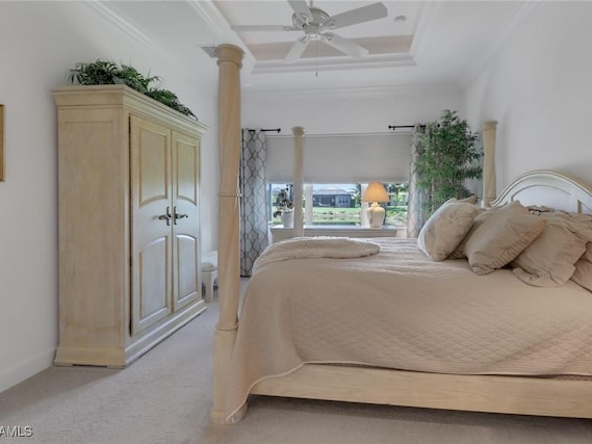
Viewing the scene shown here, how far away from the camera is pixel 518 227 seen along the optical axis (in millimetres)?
1828

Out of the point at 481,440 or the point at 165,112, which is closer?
the point at 481,440

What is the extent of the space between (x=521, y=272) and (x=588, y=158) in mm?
984

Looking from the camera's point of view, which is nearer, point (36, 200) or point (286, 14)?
point (36, 200)

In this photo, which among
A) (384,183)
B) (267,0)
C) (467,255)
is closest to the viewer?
(467,255)

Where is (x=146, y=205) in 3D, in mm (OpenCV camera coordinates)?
(-1101, -122, 2685)

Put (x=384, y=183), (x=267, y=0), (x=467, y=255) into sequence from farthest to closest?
1. (x=384, y=183)
2. (x=267, y=0)
3. (x=467, y=255)

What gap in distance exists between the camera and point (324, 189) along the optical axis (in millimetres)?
5394

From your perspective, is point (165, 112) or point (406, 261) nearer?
point (406, 261)

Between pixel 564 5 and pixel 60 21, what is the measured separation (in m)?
3.43

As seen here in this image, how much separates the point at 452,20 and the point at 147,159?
277 cm

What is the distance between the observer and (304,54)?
4228mm

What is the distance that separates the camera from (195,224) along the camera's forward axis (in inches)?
139

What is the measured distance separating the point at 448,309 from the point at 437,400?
436 mm

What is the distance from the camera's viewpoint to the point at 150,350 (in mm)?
2687

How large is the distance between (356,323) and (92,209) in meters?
1.90

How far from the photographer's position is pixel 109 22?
3.00 metres

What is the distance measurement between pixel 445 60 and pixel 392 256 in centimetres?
280

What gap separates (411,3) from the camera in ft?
10.6

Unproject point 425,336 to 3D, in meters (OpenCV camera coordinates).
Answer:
(0.59, 0.52, 1.68)

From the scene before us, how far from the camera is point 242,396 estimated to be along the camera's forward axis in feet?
5.71

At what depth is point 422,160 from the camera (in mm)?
4343

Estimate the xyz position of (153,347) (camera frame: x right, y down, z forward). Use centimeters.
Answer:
(-107, 94, 274)
